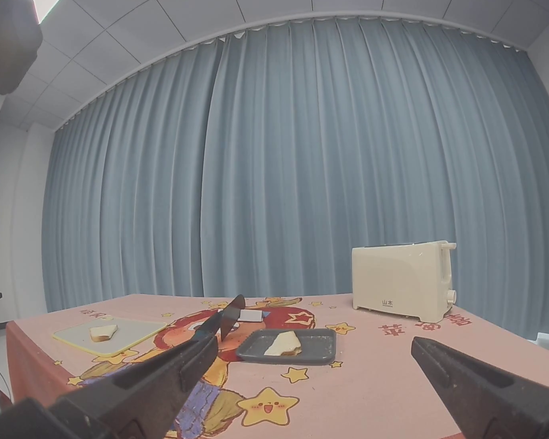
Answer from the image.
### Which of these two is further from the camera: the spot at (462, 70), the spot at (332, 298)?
the spot at (462, 70)

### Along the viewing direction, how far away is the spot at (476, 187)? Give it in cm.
about 92 cm

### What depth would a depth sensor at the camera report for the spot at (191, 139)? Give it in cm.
about 147 cm

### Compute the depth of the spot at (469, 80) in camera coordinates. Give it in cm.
about 98 cm

